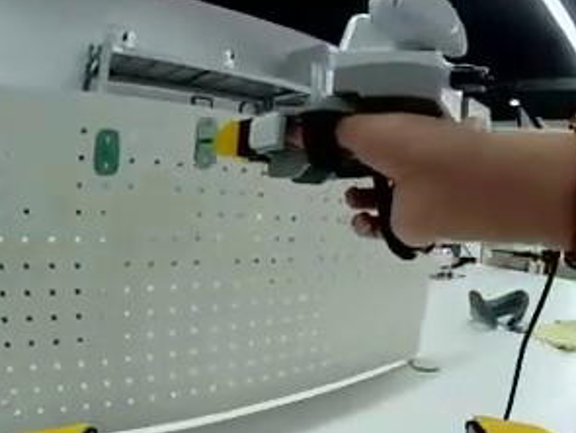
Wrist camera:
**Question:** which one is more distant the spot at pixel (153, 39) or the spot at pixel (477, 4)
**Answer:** spot at pixel (477, 4)

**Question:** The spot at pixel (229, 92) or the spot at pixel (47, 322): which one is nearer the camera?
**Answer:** spot at pixel (47, 322)

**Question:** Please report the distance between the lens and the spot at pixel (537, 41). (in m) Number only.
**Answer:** 3.74

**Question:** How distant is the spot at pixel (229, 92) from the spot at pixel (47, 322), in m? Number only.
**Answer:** 2.91

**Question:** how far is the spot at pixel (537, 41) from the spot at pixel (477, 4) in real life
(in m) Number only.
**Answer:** 1.11

